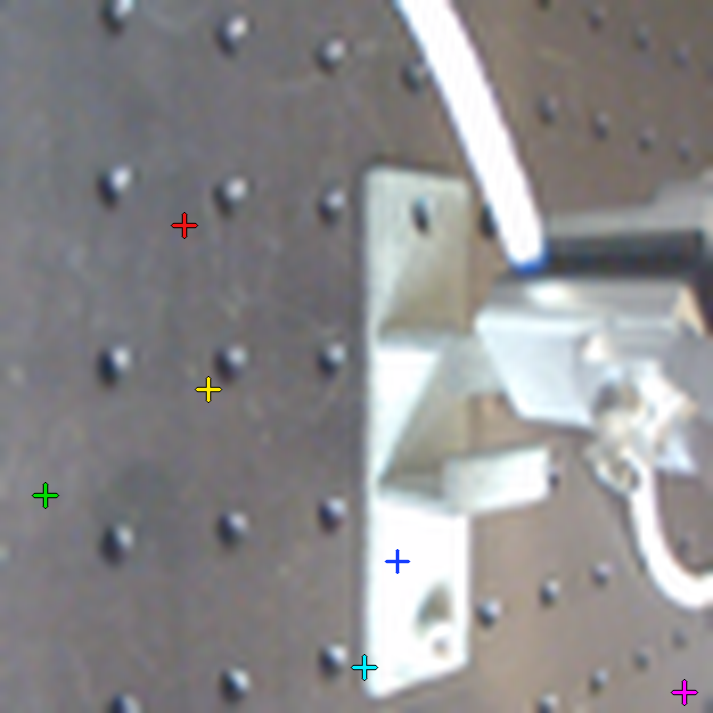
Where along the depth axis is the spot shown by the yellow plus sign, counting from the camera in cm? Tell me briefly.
Estimated at 16.9 cm.
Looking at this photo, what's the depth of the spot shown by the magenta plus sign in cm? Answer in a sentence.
The depth is 28.8 cm.
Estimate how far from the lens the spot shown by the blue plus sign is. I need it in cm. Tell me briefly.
Somewhere near 19.6 cm.
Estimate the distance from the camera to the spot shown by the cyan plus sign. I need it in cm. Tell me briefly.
Approximately 19.5 cm.
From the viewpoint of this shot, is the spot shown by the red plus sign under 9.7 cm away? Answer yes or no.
no
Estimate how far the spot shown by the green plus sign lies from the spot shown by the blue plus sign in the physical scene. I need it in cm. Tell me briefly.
About 8.2 cm, straight-line.
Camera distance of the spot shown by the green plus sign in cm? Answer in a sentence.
Its depth is about 14.8 cm.
